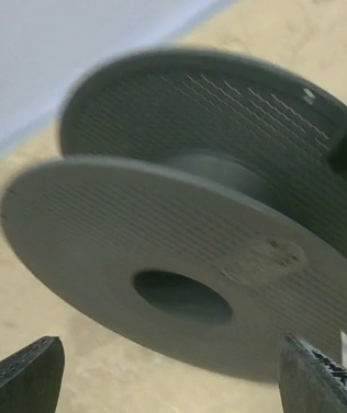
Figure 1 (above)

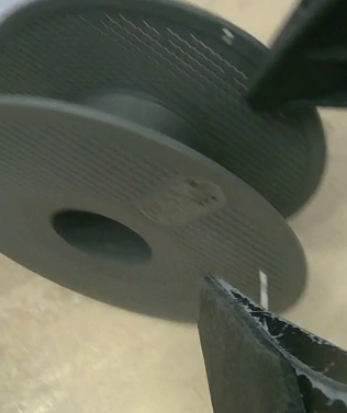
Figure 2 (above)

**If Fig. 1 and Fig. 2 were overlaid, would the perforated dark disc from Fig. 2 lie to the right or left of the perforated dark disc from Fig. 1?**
left

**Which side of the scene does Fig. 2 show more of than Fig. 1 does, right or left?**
right

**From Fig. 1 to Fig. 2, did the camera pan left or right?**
right

